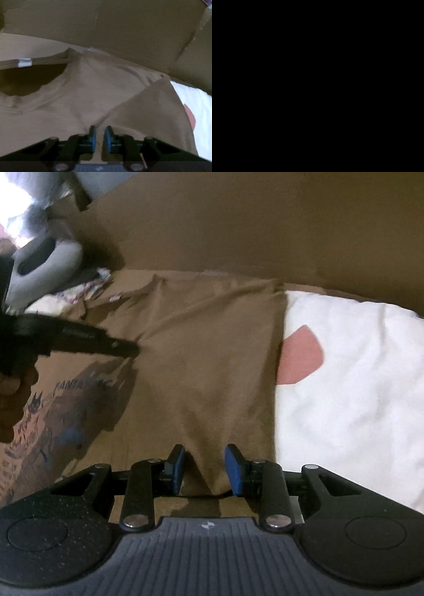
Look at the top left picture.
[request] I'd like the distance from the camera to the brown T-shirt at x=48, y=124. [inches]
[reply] Maybe 5.7 inches.
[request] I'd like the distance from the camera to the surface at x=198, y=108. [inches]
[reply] Maybe 9.6 inches.
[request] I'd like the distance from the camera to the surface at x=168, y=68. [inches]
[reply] Maybe 12.0 inches.
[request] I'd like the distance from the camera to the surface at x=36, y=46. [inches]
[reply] Maybe 11.1 inches.
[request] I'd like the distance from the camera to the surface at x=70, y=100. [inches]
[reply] Maybe 6.7 inches.
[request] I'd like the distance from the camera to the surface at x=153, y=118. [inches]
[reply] Maybe 7.5 inches.
